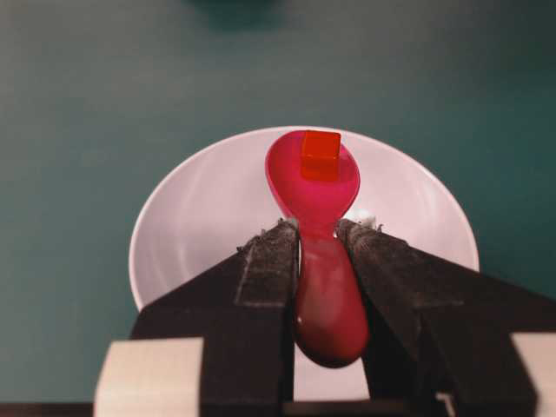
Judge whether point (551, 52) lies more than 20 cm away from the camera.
Yep.

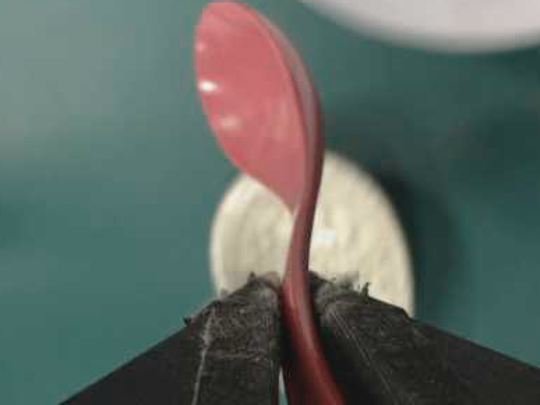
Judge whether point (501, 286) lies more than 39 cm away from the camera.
Nope.

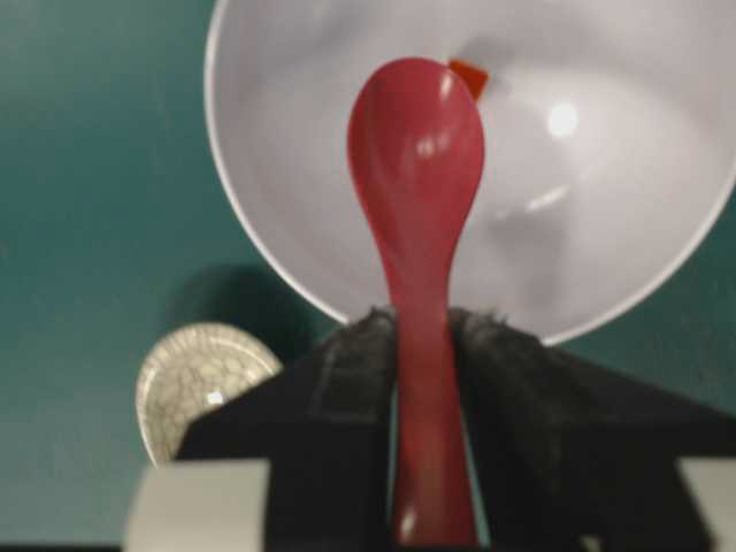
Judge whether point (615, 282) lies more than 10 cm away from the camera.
Yep.

